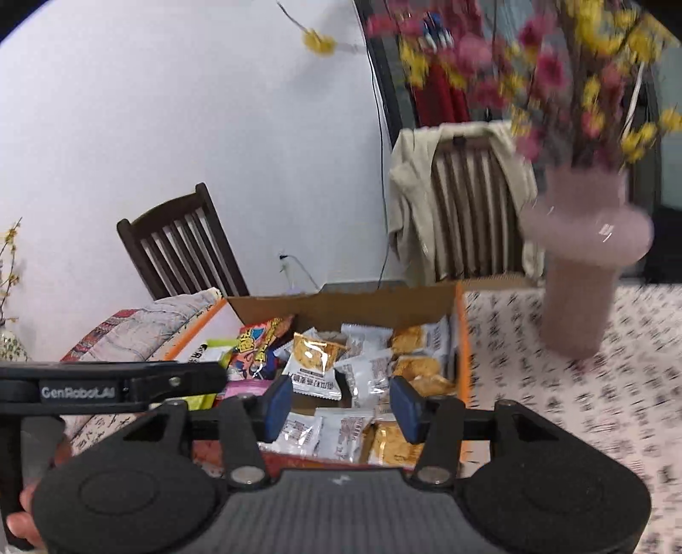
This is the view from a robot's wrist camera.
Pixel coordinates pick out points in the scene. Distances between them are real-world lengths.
From the spot at pixel [432, 448], how far is the spot at pixel [250, 259]? Answer: 4.5 feet
Compute the depth of the spot at pixel [121, 85] in camera coordinates. Answer: 2.1 feet
I'd like the distance from the camera to the spot at pixel [365, 286]. Answer: 6.2 feet
Need the closer of the spot at pixel [432, 448] and the spot at pixel [267, 170] to the camera. Answer: the spot at pixel [432, 448]
The spot at pixel [327, 139] — depth? Answer: 5.0 feet
The spot at pixel [552, 200] nearer to the lens than the spot at pixel [250, 259]? True or false? Answer: true
